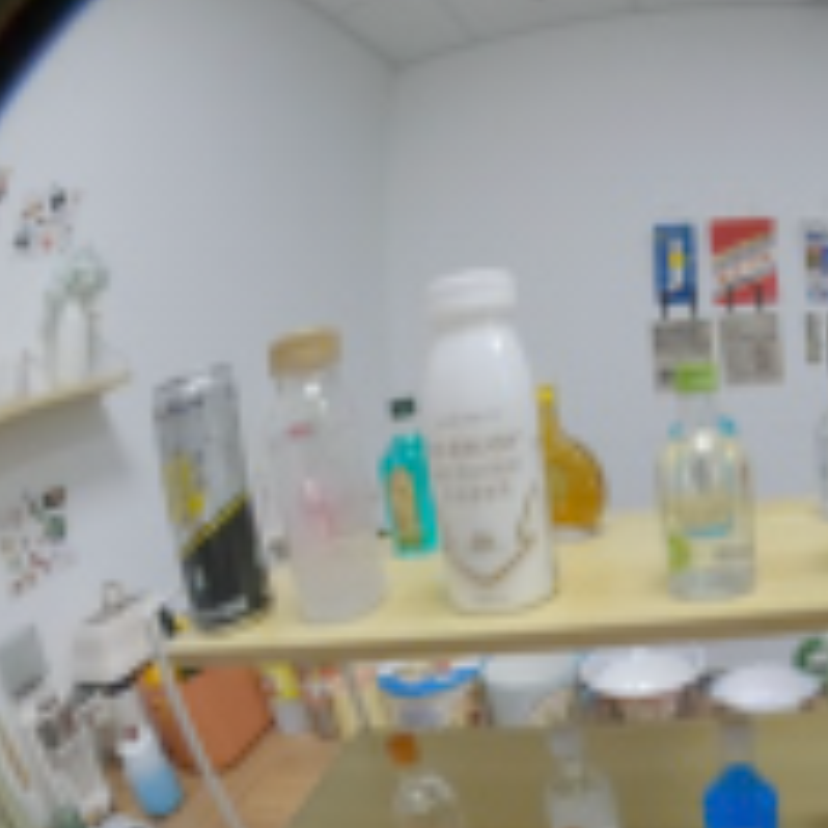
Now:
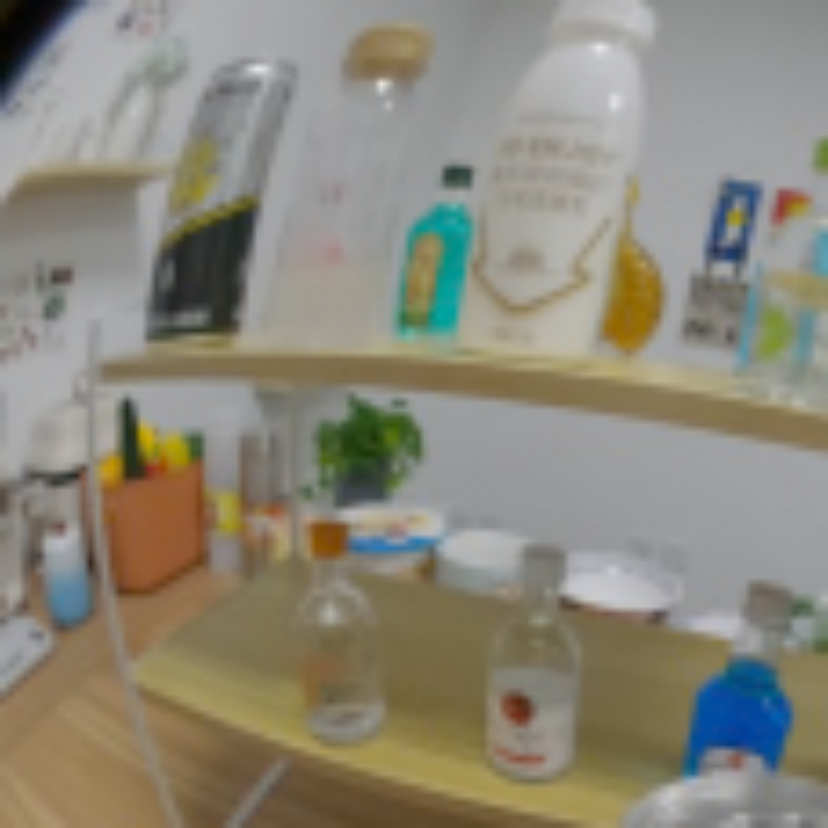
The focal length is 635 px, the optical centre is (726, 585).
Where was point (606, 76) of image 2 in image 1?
[491, 362]
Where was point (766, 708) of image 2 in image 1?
[756, 798]
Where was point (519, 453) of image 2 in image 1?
hidden
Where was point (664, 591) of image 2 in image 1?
[688, 663]
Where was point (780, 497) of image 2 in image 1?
hidden
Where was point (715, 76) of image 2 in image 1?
[616, 126]
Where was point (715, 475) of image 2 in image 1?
hidden
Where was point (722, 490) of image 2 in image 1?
hidden
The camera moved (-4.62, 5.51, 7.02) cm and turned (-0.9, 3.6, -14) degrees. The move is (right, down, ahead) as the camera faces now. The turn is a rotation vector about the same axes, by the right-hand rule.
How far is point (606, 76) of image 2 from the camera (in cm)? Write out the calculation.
Same point in image 1: (491, 362)
Lens distortion: too large to triangulate
Depth ≈ 15.7 cm
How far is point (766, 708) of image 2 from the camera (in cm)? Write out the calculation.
Same point in image 1: (756, 798)
Lens distortion: too large to triangulate
Depth ≈ 24.3 cm
